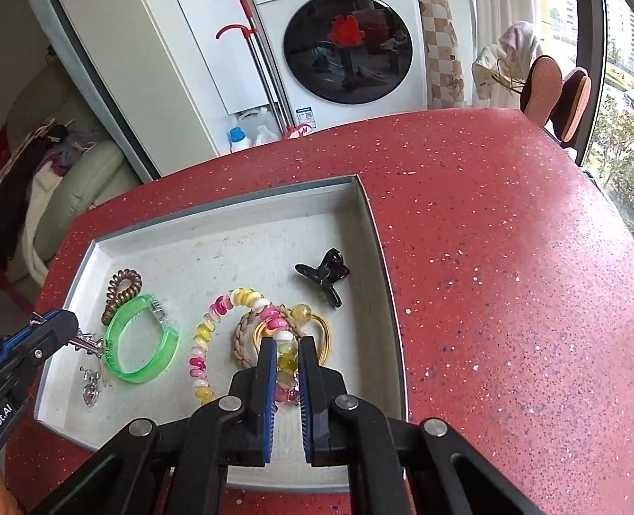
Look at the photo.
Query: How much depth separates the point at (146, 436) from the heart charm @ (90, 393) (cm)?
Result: 11.6 cm.
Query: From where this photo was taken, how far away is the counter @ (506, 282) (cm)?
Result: 18.3 cm.
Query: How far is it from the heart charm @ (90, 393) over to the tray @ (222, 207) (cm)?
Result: 20.5 cm.
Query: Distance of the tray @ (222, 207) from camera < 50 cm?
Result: Yep.
